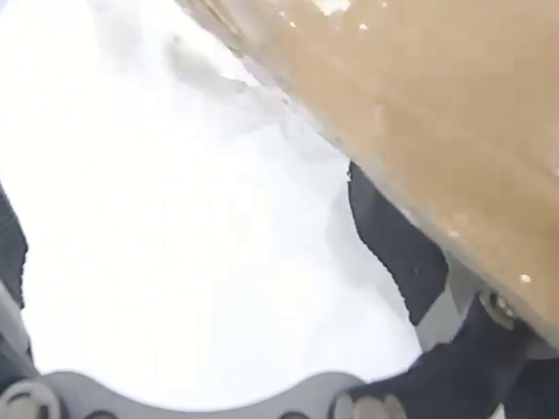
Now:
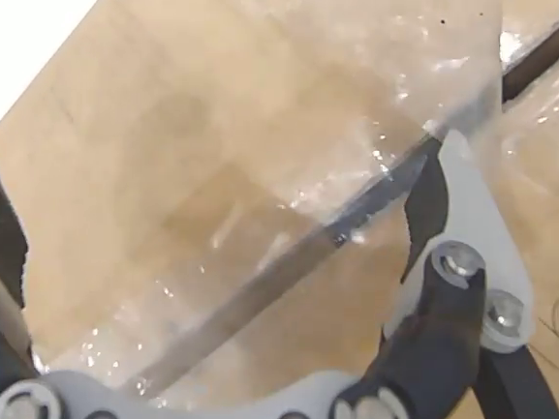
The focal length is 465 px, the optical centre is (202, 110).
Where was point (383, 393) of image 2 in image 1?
on the gripper
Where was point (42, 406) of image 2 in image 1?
on the gripper
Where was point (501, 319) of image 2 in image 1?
moved
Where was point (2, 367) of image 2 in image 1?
on the gripper
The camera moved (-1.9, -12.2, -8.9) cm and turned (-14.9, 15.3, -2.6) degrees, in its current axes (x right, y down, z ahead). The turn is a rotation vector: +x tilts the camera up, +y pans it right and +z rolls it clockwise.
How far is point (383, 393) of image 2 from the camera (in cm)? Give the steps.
Same point in image 1: it moves with the camera, so can't triangulate
Estimated depth ≈ 6.2 cm
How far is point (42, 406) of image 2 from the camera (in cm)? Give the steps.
Same point in image 1: it moves with the camera, so can't triangulate
Estimated depth ≈ 6.2 cm
